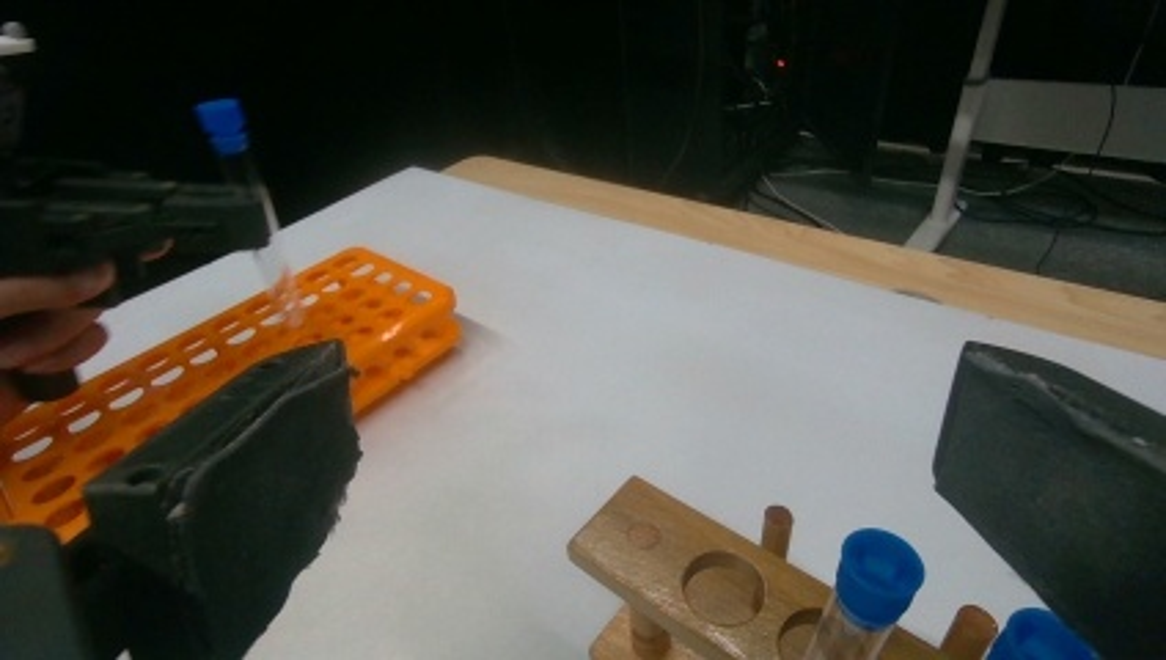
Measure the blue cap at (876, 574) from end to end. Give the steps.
Actual size ≈ 2.0 cm
Edge pixels: (855, 619), (895, 537)
Apparent size = √((895 - 855)² + (619 - 537)²) = 91 px
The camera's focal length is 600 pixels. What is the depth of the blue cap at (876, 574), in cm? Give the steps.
Distance = focal length · actual size / apparent size = 600 · 2.0 / 91 = 13.2 cm
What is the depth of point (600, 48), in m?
1.557
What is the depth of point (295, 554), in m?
0.073
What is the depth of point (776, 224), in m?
0.543
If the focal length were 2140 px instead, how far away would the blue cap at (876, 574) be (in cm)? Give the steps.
Distance = focal length · actual size / apparent size = 2140 · 2.0 / 91 = 47.0 cm
